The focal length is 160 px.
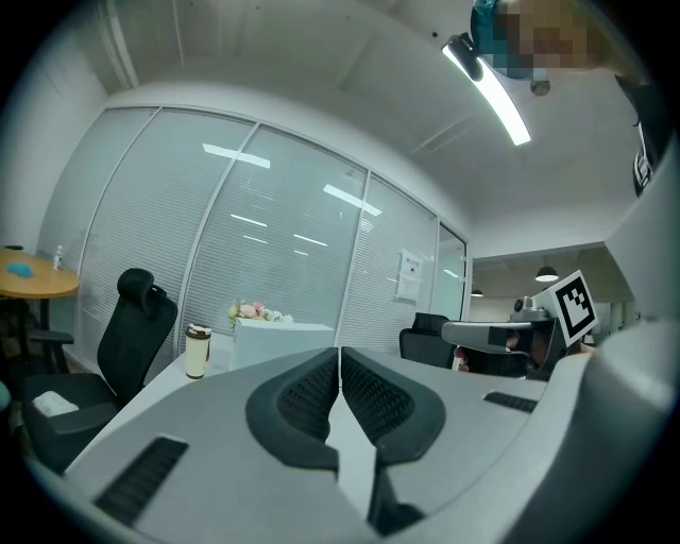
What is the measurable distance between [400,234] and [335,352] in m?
1.688

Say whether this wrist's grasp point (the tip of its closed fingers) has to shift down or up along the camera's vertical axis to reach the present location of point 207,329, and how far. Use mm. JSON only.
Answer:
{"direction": "down", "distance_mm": 167}

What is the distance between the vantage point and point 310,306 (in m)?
1.168

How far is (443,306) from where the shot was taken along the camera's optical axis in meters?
1.926

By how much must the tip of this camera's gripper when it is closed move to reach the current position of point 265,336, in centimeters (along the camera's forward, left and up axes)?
(17.7, 15.3, -8.1)

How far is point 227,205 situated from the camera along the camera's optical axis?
0.963 metres

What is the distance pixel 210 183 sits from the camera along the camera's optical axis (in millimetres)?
908

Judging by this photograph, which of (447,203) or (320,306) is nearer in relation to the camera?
(320,306)

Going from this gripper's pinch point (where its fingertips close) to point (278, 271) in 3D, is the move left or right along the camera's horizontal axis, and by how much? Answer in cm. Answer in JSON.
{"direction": "left", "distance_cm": 43.1}

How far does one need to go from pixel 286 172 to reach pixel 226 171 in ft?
1.517

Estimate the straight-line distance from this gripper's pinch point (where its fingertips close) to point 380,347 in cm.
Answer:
151.4

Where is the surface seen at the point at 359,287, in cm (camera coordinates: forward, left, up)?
(134.7, -17.4, -16.2)

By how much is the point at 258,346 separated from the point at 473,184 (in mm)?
3926

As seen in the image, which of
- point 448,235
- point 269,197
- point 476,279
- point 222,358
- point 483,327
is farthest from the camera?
point 476,279

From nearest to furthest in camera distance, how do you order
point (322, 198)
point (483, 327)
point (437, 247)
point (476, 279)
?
point (483, 327), point (322, 198), point (437, 247), point (476, 279)

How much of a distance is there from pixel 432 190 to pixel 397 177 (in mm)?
729

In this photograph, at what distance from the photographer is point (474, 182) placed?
7.558 ft

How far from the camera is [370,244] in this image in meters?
1.429

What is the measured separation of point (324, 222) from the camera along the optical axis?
1.261m

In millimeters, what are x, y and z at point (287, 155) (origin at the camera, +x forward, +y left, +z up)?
(1162, 435, 952)

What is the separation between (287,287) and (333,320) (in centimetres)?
43.9

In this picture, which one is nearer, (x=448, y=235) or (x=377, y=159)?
(x=377, y=159)

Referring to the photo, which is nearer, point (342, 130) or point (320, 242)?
point (320, 242)

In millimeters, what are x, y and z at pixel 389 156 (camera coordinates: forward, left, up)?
(1679, -610, 1357)

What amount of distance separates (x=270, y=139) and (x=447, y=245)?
2.523 m

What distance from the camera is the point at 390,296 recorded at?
1.485 metres

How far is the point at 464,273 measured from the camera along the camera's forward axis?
2285mm
